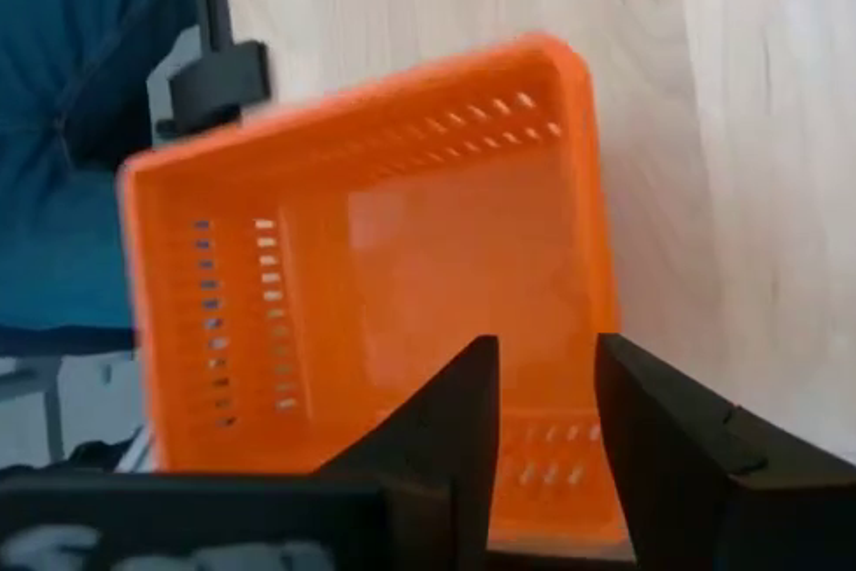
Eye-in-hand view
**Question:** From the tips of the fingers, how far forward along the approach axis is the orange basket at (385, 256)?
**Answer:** 4.4 inches

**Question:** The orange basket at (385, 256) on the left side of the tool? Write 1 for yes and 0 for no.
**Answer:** 1

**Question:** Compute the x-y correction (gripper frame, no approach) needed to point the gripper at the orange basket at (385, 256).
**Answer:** 2.0 inches left, 0.8 inches down

